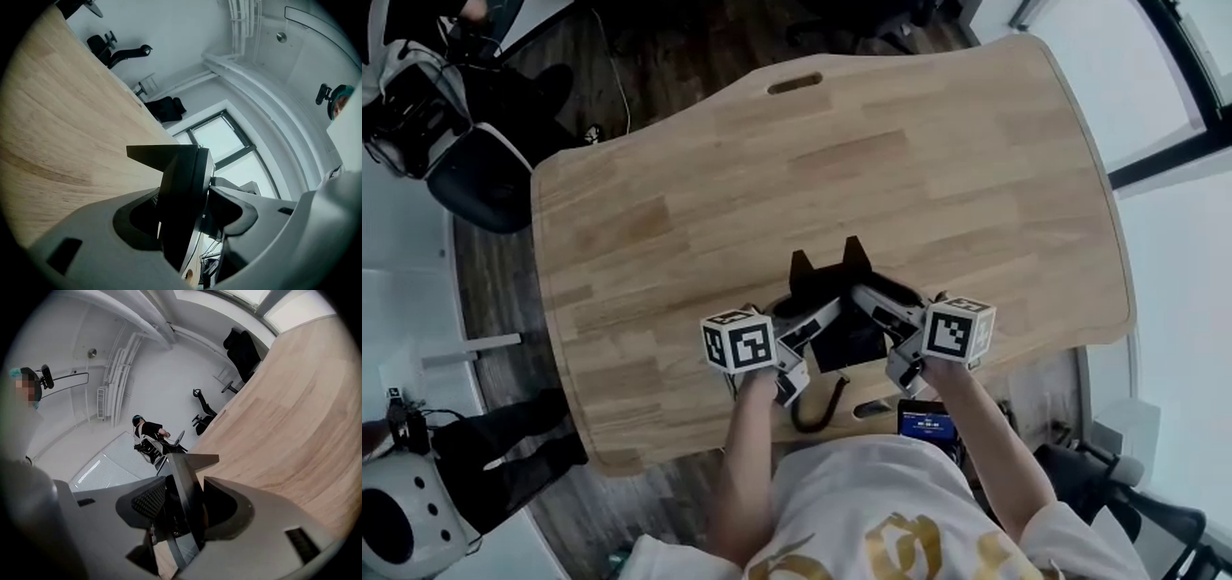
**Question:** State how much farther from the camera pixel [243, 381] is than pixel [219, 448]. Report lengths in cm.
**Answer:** 65.3 centimeters.

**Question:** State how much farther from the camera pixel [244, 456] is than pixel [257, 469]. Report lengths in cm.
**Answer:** 5.2 centimeters.

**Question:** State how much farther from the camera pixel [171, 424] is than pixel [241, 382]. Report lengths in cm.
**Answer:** 106.9 centimeters.

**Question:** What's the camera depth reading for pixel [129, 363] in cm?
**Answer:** 151.0 centimeters.

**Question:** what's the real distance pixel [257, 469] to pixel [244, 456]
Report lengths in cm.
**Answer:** 5.5 centimeters.

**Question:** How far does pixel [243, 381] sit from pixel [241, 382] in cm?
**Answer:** 49.4 centimeters.

